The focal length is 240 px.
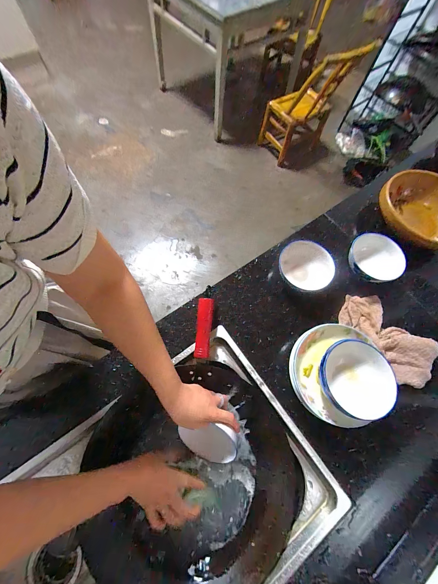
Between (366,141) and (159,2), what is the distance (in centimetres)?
156.2

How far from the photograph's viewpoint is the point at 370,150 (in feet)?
5.584

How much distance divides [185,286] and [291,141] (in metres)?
1.396

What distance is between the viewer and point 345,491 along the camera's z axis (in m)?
0.427

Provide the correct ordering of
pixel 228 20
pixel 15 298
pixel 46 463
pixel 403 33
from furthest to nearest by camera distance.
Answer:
pixel 403 33 > pixel 228 20 > pixel 46 463 > pixel 15 298

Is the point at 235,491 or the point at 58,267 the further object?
the point at 235,491

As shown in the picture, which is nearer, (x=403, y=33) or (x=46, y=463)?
(x=46, y=463)

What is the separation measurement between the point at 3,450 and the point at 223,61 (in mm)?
2281

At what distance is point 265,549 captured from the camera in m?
0.408

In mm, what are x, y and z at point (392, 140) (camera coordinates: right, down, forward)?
(1238, -1086, 1690)

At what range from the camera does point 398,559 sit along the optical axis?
14.69 inches

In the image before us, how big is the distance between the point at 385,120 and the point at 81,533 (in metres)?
2.443

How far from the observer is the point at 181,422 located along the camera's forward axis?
39.8 centimetres

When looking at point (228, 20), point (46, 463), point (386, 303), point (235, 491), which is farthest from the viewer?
point (228, 20)

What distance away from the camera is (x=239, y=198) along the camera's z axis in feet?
5.320

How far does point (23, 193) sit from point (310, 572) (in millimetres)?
646

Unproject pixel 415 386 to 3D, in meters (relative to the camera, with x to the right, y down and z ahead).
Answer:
(0.390, 0.187, 0.468)

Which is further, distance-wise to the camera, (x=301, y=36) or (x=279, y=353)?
(x=301, y=36)

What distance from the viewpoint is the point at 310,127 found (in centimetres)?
163.6

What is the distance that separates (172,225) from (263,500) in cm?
143.1

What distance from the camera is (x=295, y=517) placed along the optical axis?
424 millimetres

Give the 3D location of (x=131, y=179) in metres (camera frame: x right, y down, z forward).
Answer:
(-0.609, -0.783, 1.640)

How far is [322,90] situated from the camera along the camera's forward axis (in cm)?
132.3
